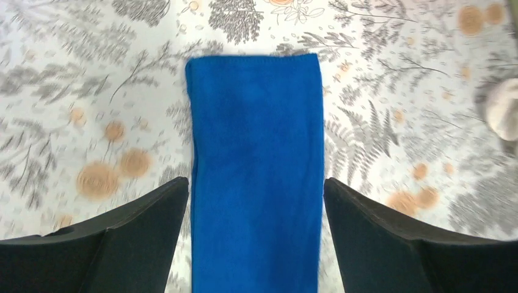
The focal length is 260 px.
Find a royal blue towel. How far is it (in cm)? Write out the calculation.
Pixel: (256, 93)
Endpoints: (192, 175), (323, 173)
Apparent size = √((323 − 192)² + (175 − 173)²) = 131 px
Real size ≈ 15.2 cm
Distance from the camera = focal length × real size / apparent size = 260 × 15.2 / 131 = 30.2 cm
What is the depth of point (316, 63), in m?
0.30
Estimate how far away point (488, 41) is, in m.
0.35
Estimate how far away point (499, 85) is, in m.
0.35
